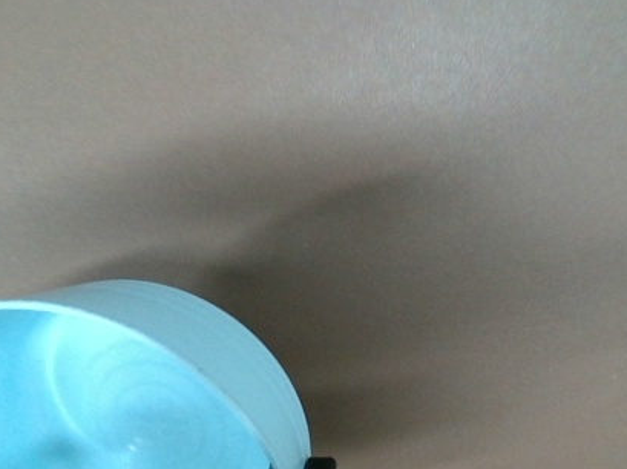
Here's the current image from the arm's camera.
How far off is the blue bowl near (65,443) from pixel (520,83)? Measure in mm. A rough figure will do. Answer: 195 millimetres
What distance separates the blue bowl near (65,443) from the camera? Measure in mm. A rough figure will do. Answer: 193 millimetres
Pixel (609,416) — depth? Measure in mm. A rough figure will do. Answer: 227 millimetres
Order pixel (509,158) and pixel (31,311) by distance to the camera: which is closest? Answer: pixel (31,311)
What distance separates pixel (590,62) from the camera? Measure in mm. A rough figure will do. Answer: 202 millimetres
How far away does pixel (210,36) sit from the point where this was shot? Measure in mm. A rough figure will do. Answer: 212 millimetres
What depth does the camera see pixel (520,83) at? Measure in mm. A rough figure will do. Answer: 206 millimetres
What's the range from the camera to pixel (416,49)? Measure in mm. A rough figure will do. Answer: 207 millimetres
